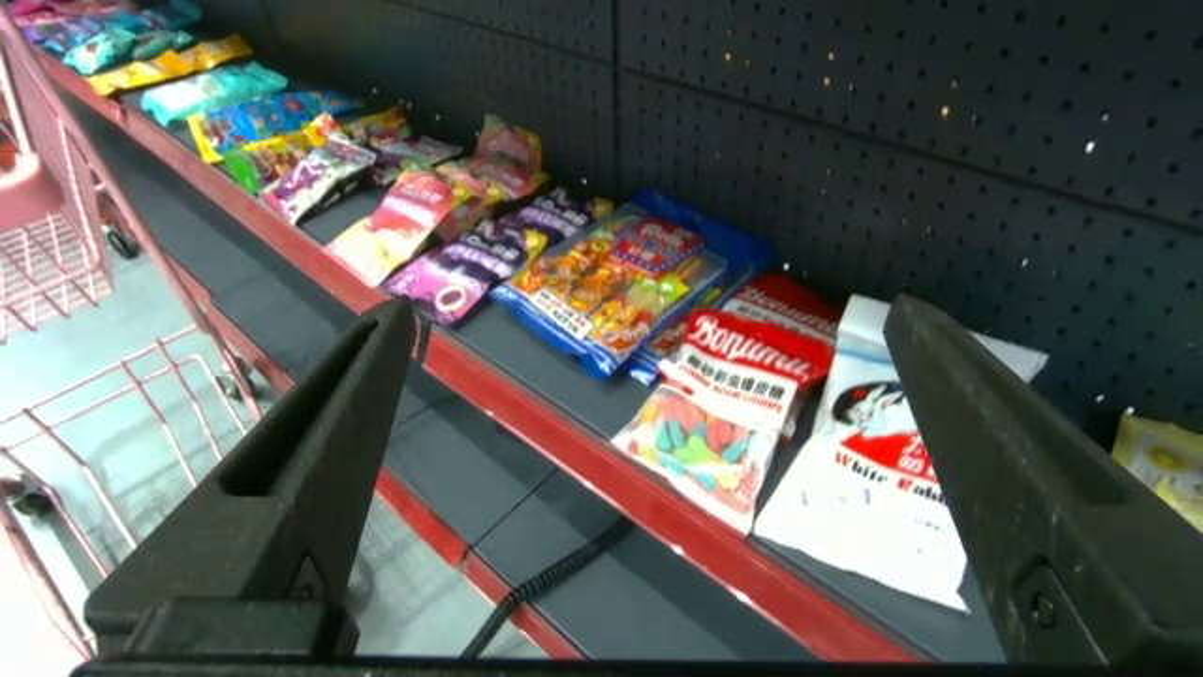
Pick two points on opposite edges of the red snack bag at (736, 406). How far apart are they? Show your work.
Actual size ≈ 11.7 cm
Opposite edges: (664, 361), (780, 434)
Apparent size = √((780 − 664)² + (434 − 361)²) = 137 px
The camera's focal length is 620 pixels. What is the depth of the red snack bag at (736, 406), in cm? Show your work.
Depth = focal length × actual size / apparent size = 620 × 11.7 / 137 = 52.9 cm
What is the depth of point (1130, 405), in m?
0.526
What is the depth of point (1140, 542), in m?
0.073
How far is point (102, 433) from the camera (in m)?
1.142
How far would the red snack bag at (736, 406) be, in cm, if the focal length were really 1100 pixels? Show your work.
Depth = focal length × actual size / apparent size = 1100 × 11.7 / 137 = 93.9 cm
